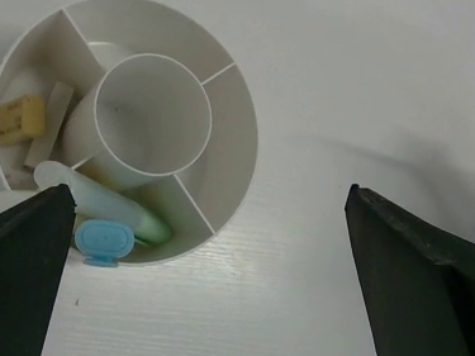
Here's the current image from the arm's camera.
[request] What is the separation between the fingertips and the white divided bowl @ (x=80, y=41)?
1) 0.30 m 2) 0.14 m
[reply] 2
